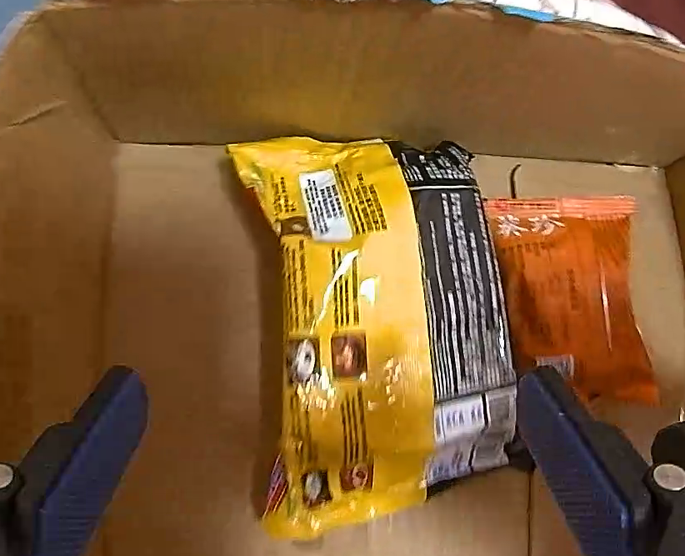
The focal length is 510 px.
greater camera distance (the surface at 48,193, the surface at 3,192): surface at 48,193
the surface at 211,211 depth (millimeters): 219
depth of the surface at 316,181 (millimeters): 209
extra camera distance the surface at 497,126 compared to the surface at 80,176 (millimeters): 38
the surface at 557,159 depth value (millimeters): 252
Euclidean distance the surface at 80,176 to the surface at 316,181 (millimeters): 97
